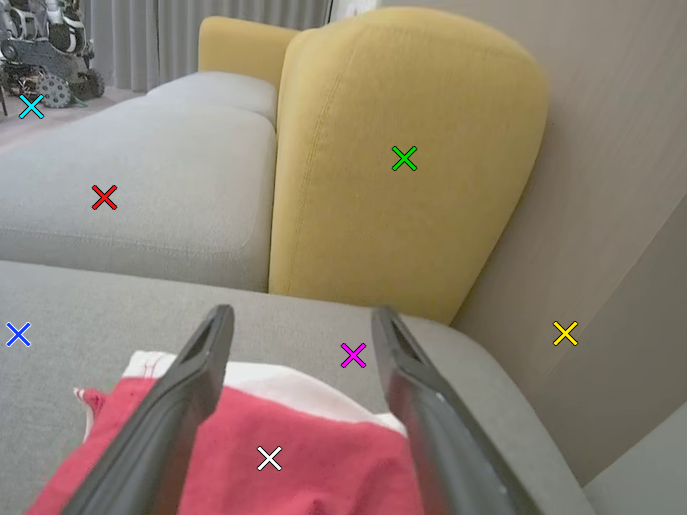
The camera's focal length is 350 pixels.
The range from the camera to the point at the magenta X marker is 0.362 m.
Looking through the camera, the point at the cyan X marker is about 2.084 m away.
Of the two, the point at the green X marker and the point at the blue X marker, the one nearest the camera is the point at the blue X marker.
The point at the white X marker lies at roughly 0.152 m from the camera.
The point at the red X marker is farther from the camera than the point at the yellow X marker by 0.141 m.
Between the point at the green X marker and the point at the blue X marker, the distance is 0.423 m.
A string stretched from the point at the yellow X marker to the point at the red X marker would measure 0.668 m.
